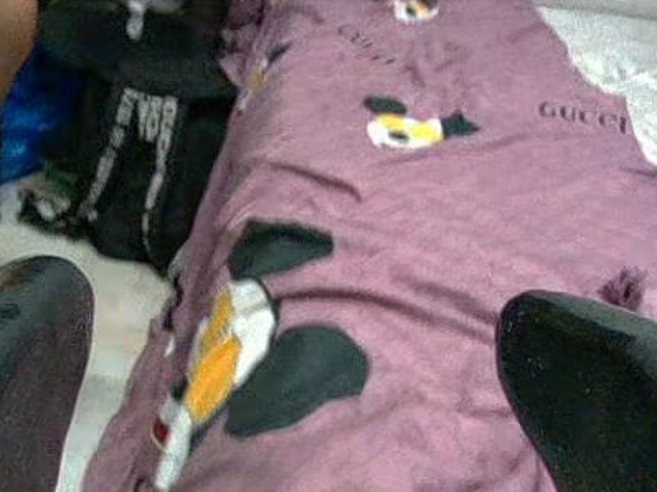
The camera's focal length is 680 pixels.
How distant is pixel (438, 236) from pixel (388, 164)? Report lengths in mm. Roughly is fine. That's roughly 136 millimeters.
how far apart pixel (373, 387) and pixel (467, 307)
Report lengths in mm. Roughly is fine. They're about 113 millimeters apart.
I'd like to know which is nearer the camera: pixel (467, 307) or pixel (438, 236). Pixel (467, 307), by the look of it.
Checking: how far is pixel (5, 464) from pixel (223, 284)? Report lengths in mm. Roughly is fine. approx 491 millimeters
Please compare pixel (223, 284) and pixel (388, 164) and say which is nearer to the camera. Pixel (223, 284) is closest.
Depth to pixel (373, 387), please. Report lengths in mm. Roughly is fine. Pixel (373, 387) sits about 398 millimeters away.
